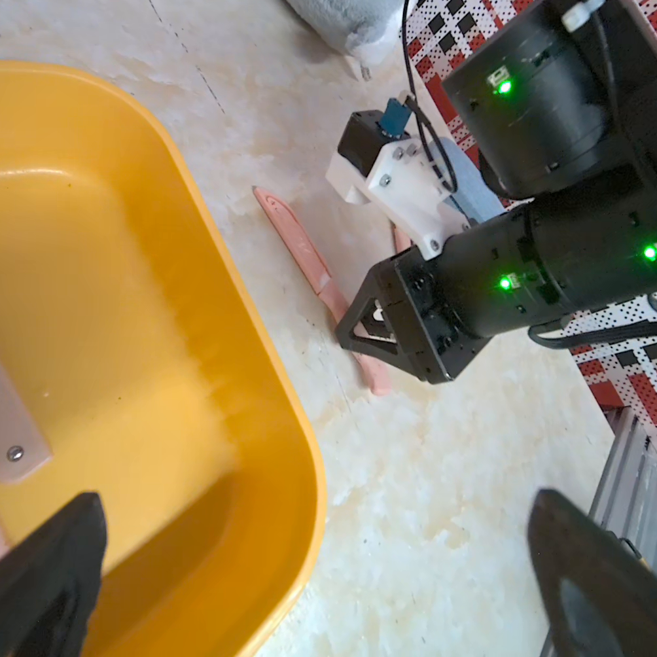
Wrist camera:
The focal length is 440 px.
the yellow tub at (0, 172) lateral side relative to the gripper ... left
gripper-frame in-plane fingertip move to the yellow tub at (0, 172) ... 16.2cm to the left and 2.5cm up
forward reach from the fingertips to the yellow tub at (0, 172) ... 16.2cm
